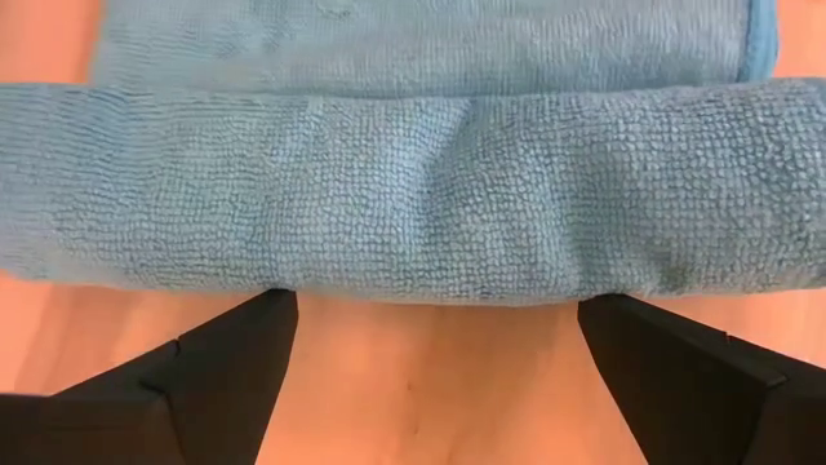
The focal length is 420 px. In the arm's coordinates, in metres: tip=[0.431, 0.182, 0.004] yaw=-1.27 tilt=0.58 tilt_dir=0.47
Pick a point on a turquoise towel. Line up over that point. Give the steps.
Turquoise towel: at (274, 156)
Going straight down, the gripper lands at: (453, 305)
Offset right in the picture: about -0.042 m
Offset up in the picture: about 0.034 m
Picture right, in the arm's axes = (cos(yaw), sin(yaw)) = (cos(-1.27), sin(-1.27)) = (0.296, -0.955)
Picture up, in the arm's axes = (-sin(yaw), cos(yaw)) = (0.955, 0.296)
Move = offset right * picture right + offset up * picture up = -0.042 * (0.296, -0.955) + 0.034 * (0.955, 0.296) = (0.020, 0.050) m
Target = tip + move = (0.431, 0.182) + (0.020, 0.050) = (0.451, 0.232) m
Distance to move = sqrt(0.020^2 + 0.050^2) = 0.054 m
Lined up to begin with (within 0.02 m)? 0.054 >= 0.02, so no
